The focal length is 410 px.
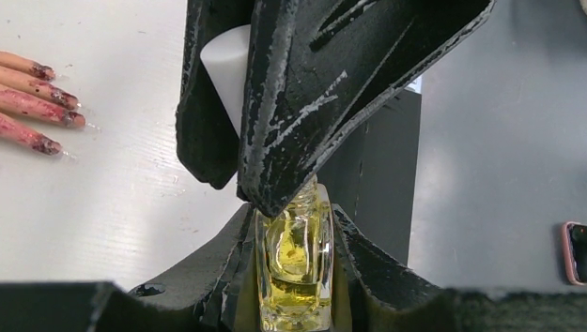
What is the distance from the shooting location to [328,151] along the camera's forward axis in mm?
100

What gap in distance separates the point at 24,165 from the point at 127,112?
0.09 m

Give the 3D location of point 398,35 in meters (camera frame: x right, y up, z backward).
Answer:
(0.027, 0.034, -0.105)

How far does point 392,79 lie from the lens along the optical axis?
10.6cm

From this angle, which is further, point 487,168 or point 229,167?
point 487,168

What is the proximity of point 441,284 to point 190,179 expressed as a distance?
0.934 feet

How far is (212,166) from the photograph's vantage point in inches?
4.11

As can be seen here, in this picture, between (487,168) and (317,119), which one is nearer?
(317,119)

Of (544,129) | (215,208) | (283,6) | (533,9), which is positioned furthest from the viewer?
(533,9)

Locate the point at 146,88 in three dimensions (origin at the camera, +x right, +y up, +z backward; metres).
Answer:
(-0.137, 0.072, -0.381)

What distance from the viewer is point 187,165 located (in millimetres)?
103

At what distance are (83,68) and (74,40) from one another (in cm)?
2.9

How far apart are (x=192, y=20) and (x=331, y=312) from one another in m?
0.09

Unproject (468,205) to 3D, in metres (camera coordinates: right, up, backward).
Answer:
(0.206, -0.047, -0.476)

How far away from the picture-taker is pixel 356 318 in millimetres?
70

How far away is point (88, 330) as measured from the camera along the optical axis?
1.26 inches

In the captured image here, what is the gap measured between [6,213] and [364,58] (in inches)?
12.98

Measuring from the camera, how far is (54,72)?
14.06 inches

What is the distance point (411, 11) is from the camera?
0.10 m

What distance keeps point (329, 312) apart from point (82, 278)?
27.8 cm

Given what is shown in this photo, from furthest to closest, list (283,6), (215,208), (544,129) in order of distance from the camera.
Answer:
1. (544,129)
2. (215,208)
3. (283,6)

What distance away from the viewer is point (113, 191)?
0.35 meters

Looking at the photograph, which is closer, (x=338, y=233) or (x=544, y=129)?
(x=338, y=233)
